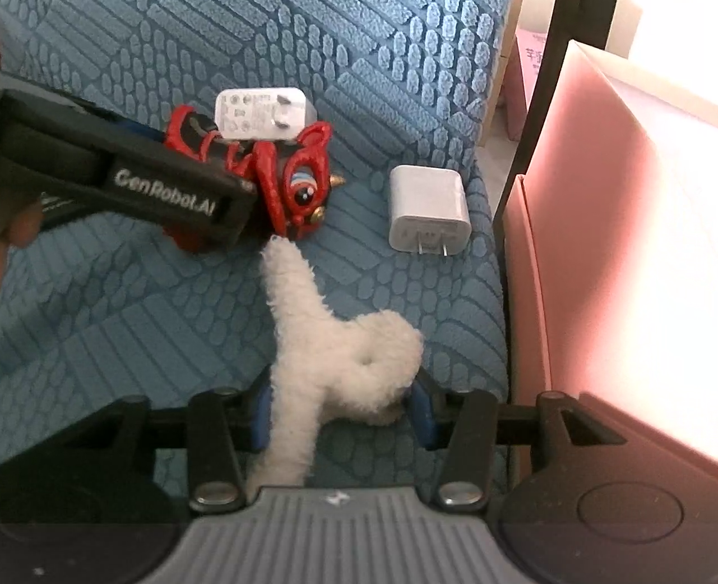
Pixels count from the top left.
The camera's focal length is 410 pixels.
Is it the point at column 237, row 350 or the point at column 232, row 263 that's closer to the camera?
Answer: The point at column 237, row 350.
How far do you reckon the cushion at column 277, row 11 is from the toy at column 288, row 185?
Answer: 10.2 cm.
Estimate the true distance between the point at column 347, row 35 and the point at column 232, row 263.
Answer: 14.4 cm.
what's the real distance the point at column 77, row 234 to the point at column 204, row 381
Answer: 15.2 cm.
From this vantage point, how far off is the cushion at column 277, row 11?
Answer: 18.8 cm.
